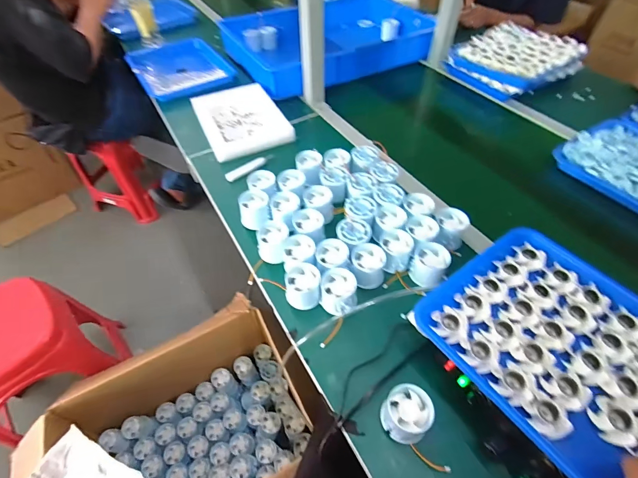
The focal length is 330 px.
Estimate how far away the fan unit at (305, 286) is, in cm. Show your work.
Endpoints: (302, 262), (302, 311)
Actual span ≈ 7.5 cm
Span in pixels = 311 - 262 = 49 px
Distance from the camera = focal length · actual span / span in pixels = 330 · 7.5 / 49 = 50.5 cm
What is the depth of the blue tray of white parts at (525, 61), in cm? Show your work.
Endpoints: (445, 68), (587, 47)
Actual span ≈ 42.1 cm
Span in pixels = √((587 - 445)² + (68 - 47)²) = 144 px
Distance from the camera = focal length · actual span / span in pixels = 330 · 42.1 / 144 = 96.5 cm
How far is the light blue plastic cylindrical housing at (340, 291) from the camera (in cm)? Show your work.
Endpoints: (338, 267), (338, 315)
Actual span ≈ 7.4 cm
Span in pixels = 315 - 267 = 48 px
Distance from the camera = focal length · actual span / span in pixels = 330 · 7.4 / 48 = 50.9 cm
